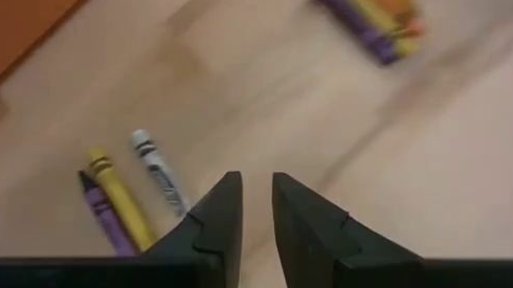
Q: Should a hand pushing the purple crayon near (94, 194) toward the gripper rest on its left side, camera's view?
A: Yes
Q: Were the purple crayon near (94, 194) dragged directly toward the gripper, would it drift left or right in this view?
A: Right
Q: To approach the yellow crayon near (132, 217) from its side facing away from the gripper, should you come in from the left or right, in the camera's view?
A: Left
